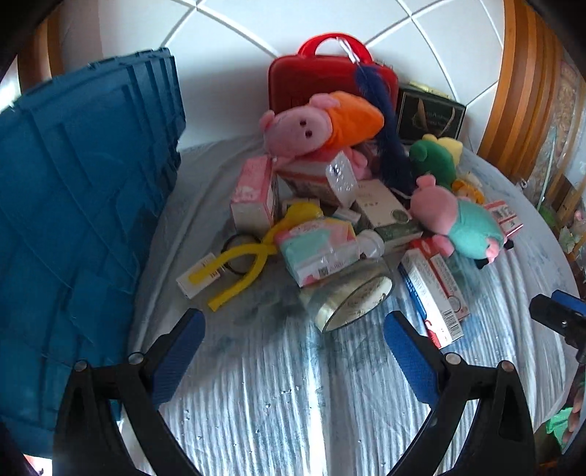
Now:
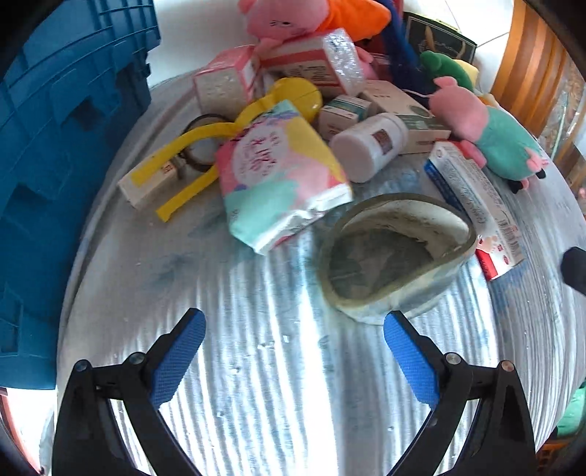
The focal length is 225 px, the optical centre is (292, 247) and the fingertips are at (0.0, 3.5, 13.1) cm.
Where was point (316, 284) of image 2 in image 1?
[316, 357]
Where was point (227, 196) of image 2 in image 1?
[259, 296]
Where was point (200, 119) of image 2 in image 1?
[235, 238]
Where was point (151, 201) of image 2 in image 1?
[201, 294]
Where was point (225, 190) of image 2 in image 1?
[257, 292]
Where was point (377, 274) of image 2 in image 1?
[354, 351]
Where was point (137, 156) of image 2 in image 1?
[179, 245]
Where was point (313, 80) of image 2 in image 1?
[318, 194]
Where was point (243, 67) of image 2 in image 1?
[266, 199]
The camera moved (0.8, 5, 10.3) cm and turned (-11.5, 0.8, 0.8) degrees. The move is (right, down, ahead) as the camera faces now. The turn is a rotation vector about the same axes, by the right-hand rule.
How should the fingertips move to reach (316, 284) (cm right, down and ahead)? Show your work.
In image 1: (316, 357)
Lens distortion: too large to triangulate
Depth ≈ 14.8 cm
Right of the camera = (x - centre x) · depth / focal length = (316 - 292) · 14.8 / 225 = 1.6 cm
Down from the camera = (y - centre y) · depth / focal length = (284 - 247) · 14.8 / 225 = 2.4 cm
Offset = (right, down, depth) - fingertips = (1.6, 2.4, 14.8) - (0.0, 3.5, 13.1) = (1.6, -1.1, 1.7) cm
Would the fingertips close on that exact spot? no
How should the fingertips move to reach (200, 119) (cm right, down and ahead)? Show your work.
In image 1: (235, 238)
Lens distortion: too large to triangulate
Depth ≈ 17.2 cm
Right of the camera ≈ -8.6 cm
Down from the camera ≈ -11.9 cm
Offset = (right, down, depth) - fingertips = (-8.6, -11.9, 17.2) - (0.0, 3.5, 13.1) = (-8.6, -15.4, 4.1) cm
Would the fingertips close on that exact spot? no
